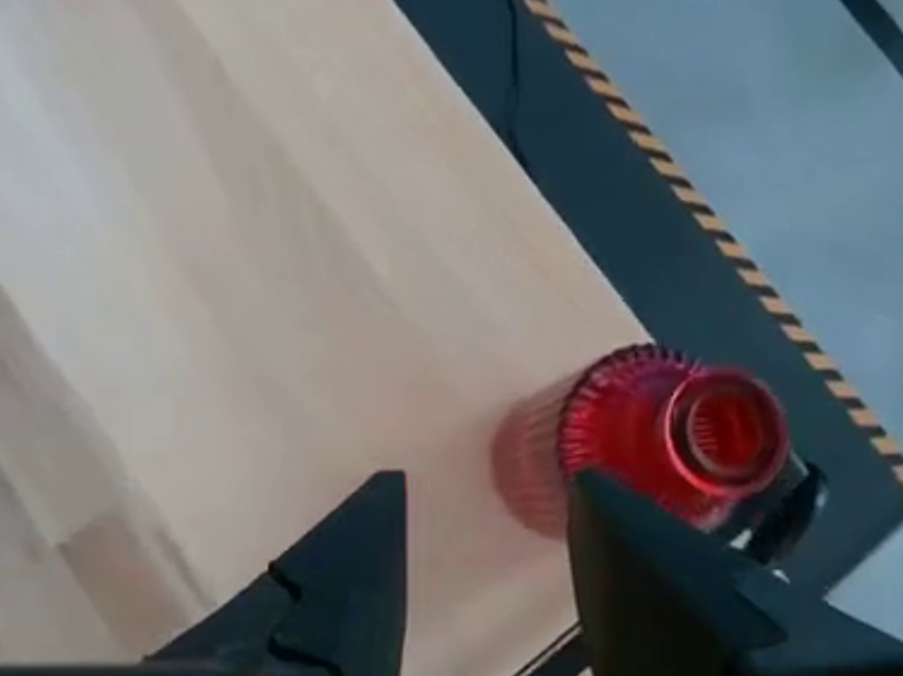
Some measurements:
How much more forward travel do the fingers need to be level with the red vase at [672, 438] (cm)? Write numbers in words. Seven centimetres
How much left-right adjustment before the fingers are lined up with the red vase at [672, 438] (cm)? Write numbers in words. Right: five centimetres
